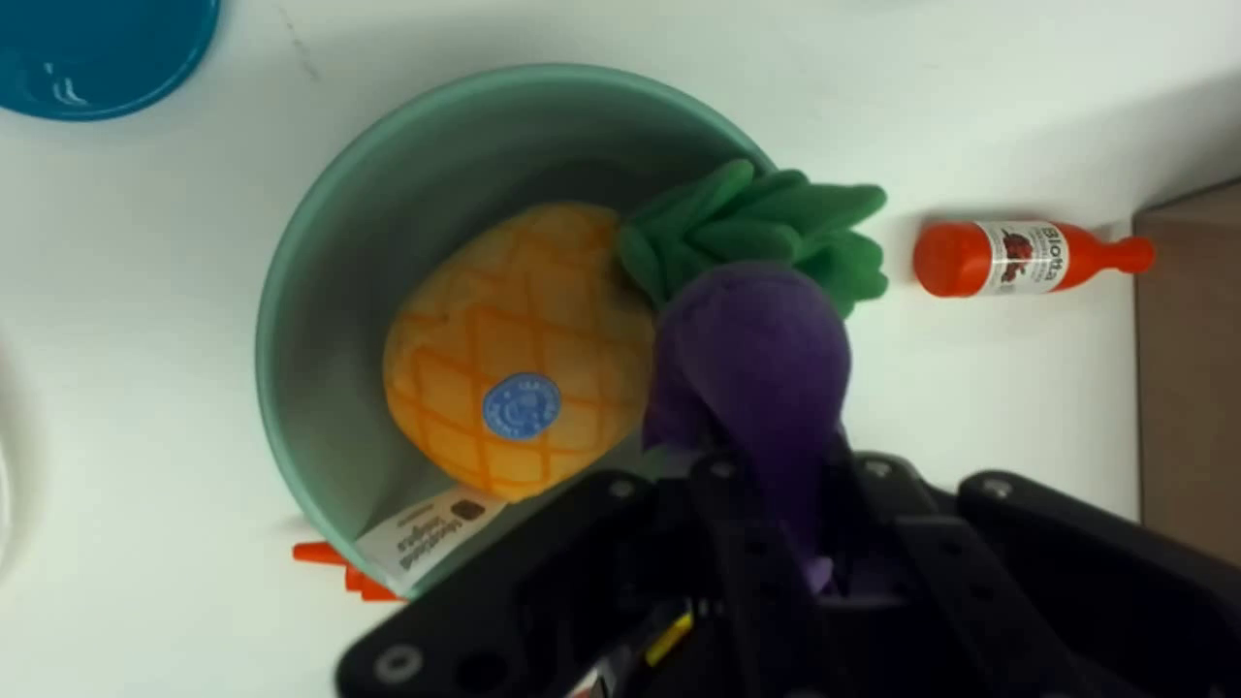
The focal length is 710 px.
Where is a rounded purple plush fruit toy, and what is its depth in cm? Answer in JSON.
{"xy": [761, 358], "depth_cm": 14.2}
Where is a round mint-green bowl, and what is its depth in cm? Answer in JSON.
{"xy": [334, 290], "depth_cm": 20.4}
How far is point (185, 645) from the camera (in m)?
0.287
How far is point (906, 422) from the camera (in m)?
0.352
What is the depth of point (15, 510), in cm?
25.7
